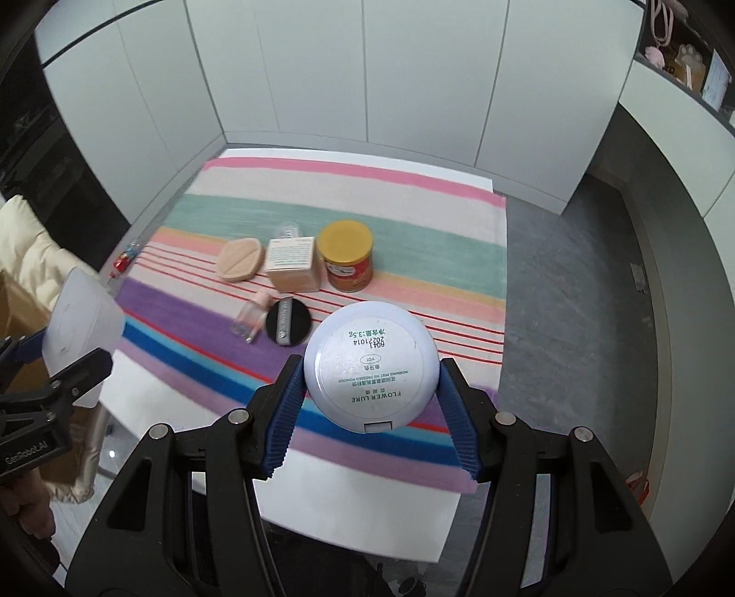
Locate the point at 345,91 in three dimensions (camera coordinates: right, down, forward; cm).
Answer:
(-9.2, -79.9, 93.7)

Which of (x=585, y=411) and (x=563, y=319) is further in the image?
(x=563, y=319)

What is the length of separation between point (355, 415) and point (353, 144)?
1.280m

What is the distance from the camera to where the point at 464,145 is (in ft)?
3.195

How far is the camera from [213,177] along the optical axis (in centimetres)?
46.2

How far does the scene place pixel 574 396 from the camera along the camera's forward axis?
25.91 inches

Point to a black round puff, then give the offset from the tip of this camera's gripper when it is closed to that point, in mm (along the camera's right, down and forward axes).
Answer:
(288, 324), offset (-87, 1, 165)

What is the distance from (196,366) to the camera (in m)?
0.283

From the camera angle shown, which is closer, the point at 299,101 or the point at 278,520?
the point at 278,520

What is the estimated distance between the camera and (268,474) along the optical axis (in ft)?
0.199

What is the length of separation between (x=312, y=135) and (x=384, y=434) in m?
1.321

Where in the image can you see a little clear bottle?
(251,319)

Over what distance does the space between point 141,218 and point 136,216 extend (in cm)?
3.3

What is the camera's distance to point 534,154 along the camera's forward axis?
2.830ft

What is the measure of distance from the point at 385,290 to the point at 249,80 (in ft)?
4.327

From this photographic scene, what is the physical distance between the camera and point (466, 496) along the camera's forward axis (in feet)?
1.843

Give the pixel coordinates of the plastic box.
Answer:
(83, 322)

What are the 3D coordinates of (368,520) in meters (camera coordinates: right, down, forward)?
(0.000, 0.222, 0.205)

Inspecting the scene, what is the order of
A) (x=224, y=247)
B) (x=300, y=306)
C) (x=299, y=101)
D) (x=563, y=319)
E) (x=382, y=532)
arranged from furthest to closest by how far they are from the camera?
(x=299, y=101) → (x=563, y=319) → (x=224, y=247) → (x=300, y=306) → (x=382, y=532)

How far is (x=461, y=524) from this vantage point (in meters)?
0.520
